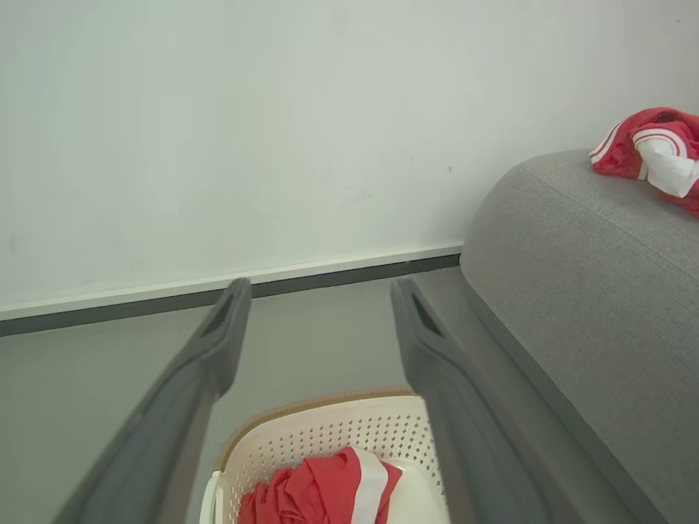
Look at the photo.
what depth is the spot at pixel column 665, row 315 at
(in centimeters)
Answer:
38.7 centimeters.
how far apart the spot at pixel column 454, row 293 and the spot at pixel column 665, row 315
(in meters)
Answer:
0.423 meters.
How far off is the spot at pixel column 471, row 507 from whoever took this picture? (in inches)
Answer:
2.5 inches.
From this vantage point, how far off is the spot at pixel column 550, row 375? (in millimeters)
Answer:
520 millimeters.
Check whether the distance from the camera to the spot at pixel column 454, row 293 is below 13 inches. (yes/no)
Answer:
No.
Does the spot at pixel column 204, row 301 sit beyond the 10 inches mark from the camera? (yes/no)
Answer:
Yes.
